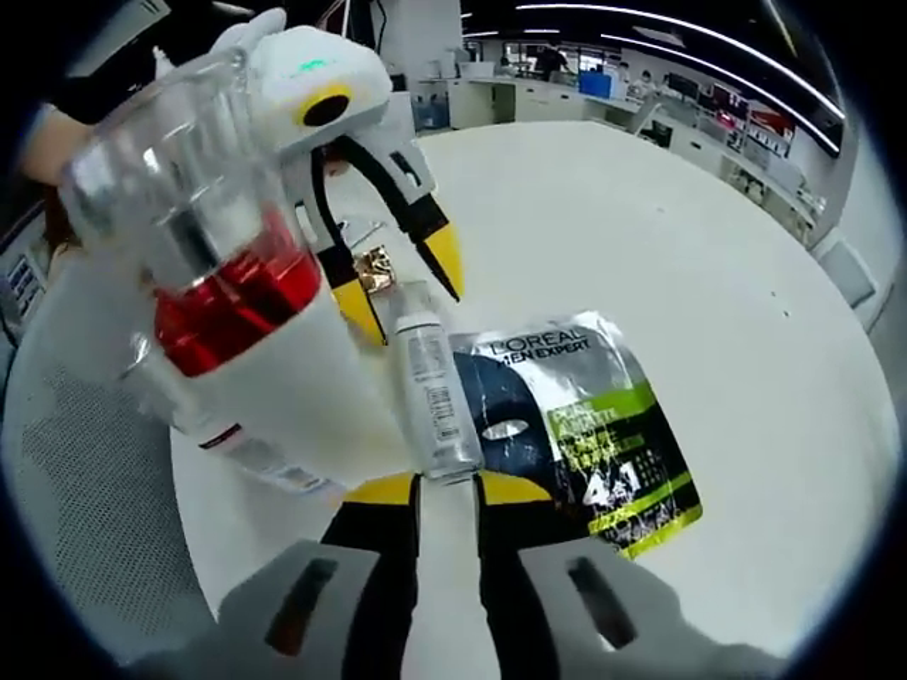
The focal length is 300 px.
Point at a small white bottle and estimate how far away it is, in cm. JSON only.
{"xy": [440, 421], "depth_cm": 13.1}
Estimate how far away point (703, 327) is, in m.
0.184
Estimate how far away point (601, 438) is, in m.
0.141
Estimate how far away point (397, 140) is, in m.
0.145
